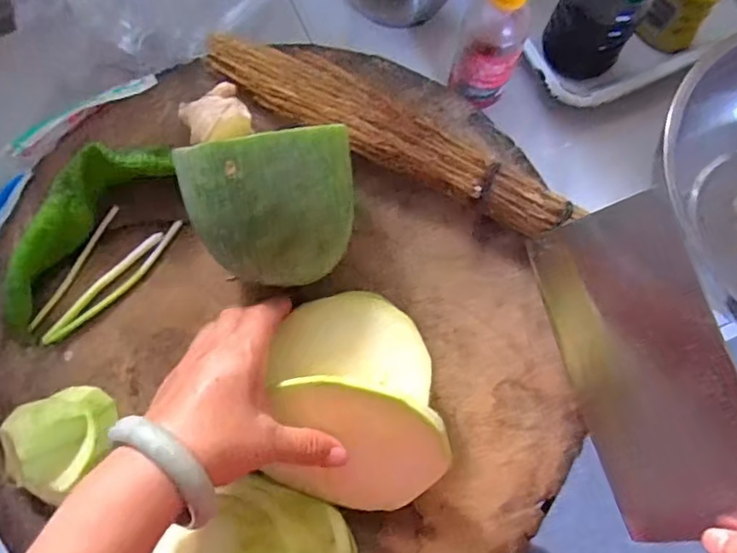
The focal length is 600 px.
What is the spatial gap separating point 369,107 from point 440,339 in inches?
7.34

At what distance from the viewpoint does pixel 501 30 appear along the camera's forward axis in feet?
1.653

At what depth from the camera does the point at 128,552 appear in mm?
279

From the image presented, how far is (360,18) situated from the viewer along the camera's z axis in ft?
1.985

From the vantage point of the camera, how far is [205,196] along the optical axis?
0.374m

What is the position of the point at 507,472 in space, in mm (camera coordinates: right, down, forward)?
(100, 141, 433)

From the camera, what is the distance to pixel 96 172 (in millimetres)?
447

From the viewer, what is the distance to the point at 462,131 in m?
0.485

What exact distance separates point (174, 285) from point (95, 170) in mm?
103

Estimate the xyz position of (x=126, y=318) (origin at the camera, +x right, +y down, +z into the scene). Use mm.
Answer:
(-186, 33, 462)

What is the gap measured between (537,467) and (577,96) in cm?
34.5

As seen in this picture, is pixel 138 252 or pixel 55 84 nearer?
pixel 138 252

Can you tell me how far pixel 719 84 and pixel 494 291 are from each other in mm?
321

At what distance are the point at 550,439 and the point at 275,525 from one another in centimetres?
20.3

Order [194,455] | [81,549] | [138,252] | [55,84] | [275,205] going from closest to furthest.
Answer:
[81,549] → [194,455] → [275,205] → [138,252] → [55,84]

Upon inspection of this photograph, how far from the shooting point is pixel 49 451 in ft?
1.338

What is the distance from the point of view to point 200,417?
317mm

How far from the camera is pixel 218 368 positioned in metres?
0.345

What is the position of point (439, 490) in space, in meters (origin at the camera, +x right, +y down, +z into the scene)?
(0.051, 0.154, 0.431)

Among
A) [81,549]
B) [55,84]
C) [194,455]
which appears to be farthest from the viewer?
[55,84]

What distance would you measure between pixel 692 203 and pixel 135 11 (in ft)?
1.739

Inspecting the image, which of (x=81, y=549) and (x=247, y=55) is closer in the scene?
(x=81, y=549)
